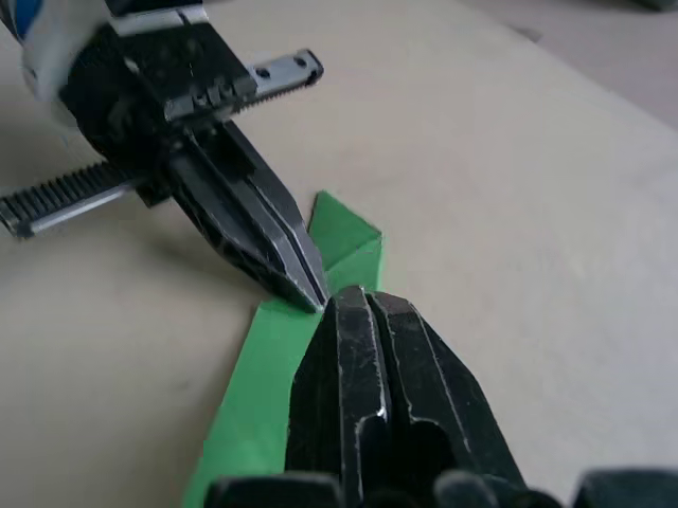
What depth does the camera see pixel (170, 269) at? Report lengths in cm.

Roughly 16.9 centimetres.

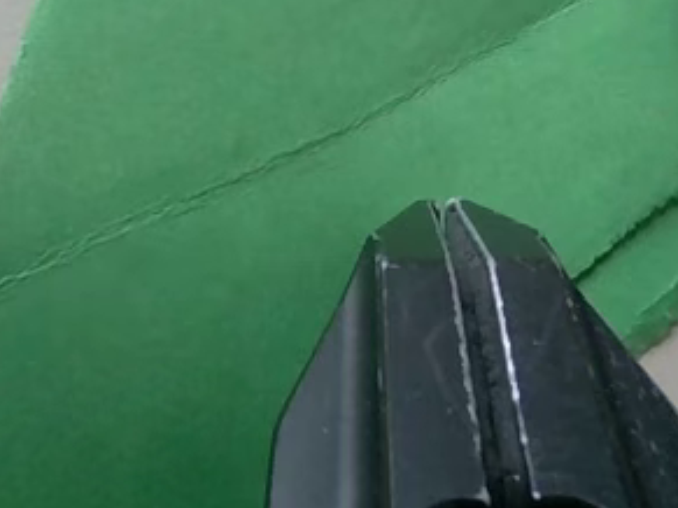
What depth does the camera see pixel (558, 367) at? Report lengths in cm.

Roughly 6.5 centimetres.

